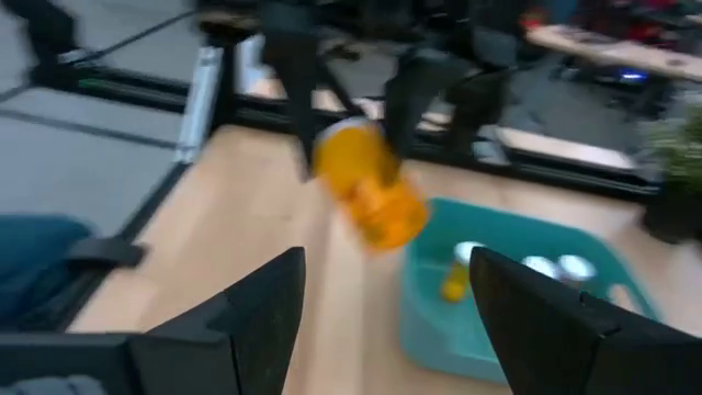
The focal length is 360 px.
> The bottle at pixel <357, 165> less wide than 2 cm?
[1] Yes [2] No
2
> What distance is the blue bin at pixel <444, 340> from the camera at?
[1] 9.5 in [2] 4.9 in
1
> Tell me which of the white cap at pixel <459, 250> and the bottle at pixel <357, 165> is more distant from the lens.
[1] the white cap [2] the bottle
1
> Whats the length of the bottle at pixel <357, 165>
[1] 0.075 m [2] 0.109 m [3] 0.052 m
1
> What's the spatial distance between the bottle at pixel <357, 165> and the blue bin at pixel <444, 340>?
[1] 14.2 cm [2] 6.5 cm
1
